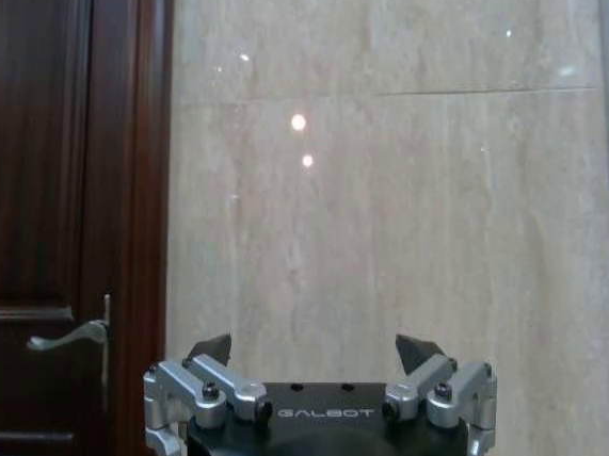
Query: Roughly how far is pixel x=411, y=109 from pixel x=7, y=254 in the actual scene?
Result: 62.2 cm
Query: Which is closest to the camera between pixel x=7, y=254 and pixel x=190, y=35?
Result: Pixel x=190, y=35
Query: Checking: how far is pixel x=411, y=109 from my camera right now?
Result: 41.2 cm
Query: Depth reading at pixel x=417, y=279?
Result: 39.7 cm
